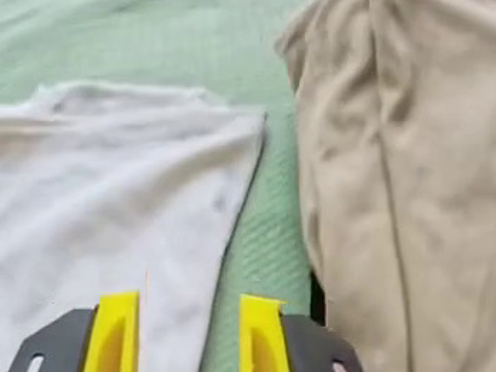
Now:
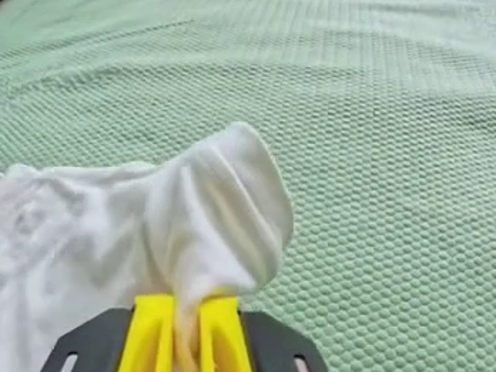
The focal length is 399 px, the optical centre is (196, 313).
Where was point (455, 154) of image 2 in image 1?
[96, 36]
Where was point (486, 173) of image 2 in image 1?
[120, 38]
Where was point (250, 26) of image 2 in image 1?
out of view
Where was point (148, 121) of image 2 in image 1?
out of view
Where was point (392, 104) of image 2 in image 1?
[57, 20]
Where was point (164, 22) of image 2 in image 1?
out of view
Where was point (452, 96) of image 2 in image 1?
out of view
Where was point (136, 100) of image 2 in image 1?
out of view
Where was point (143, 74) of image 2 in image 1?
out of view
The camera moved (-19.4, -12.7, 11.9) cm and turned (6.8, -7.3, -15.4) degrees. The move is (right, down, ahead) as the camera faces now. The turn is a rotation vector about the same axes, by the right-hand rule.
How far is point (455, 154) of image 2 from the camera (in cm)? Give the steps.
In image 1: (96, 36)
Lens distortion: too large to triangulate
Depth by eye ≈ 27.2 cm
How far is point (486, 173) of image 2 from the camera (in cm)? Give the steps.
In image 1: (120, 38)
Lens distortion: too large to triangulate
Depth by eye ≈ 26.1 cm
